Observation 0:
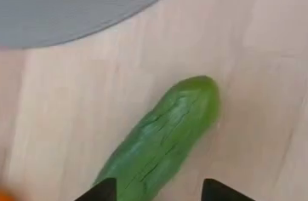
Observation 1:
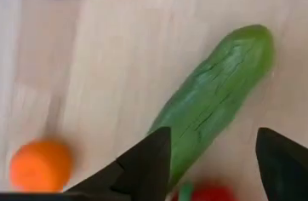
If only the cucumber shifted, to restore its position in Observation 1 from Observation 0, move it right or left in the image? right
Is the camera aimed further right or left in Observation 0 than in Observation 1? right
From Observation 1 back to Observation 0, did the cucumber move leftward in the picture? yes
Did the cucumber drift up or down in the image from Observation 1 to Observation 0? down
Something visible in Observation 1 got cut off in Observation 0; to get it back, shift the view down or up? down
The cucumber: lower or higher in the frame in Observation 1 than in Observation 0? higher
